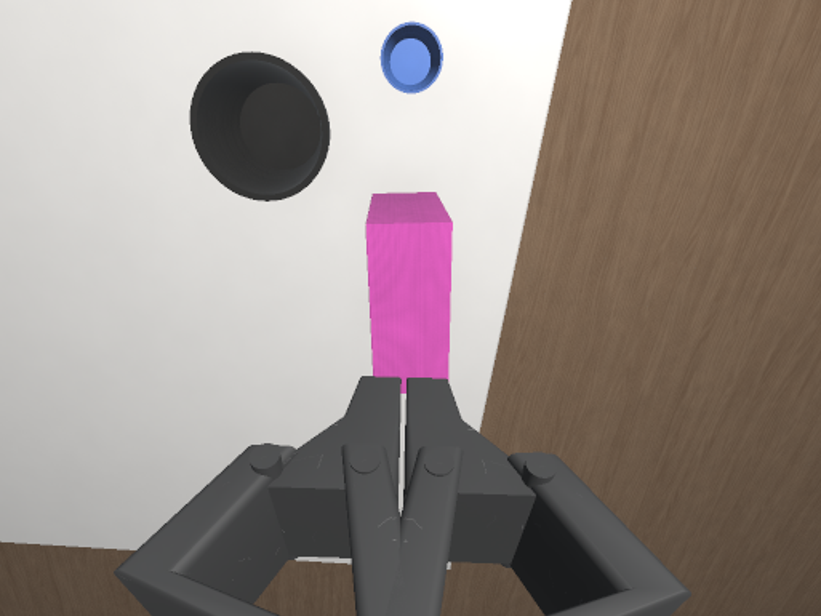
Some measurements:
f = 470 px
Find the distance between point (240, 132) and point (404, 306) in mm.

212

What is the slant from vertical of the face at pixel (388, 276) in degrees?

90

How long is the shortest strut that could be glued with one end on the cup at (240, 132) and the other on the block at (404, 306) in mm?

45

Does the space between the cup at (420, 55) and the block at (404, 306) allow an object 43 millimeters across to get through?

yes

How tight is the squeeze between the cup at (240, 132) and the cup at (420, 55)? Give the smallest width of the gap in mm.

50

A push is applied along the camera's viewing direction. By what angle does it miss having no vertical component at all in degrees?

68

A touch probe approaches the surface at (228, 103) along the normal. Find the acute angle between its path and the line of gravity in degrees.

80

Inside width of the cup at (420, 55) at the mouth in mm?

42

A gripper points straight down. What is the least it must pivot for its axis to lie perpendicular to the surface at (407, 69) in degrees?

0

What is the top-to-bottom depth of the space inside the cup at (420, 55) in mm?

27

